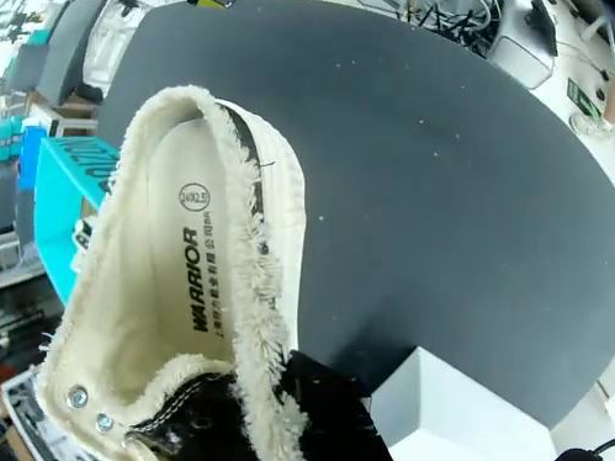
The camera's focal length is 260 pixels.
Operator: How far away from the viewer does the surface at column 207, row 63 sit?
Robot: Estimated at 13.1 in.
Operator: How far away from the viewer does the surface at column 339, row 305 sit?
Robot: Estimated at 12.5 in.
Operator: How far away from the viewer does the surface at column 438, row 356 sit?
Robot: Estimated at 11.0 in.
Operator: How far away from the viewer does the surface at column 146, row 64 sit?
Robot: Estimated at 14.8 in.
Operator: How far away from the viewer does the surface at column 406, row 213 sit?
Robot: Estimated at 10.9 in.
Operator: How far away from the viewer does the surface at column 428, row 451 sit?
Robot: Estimated at 6.0 in.
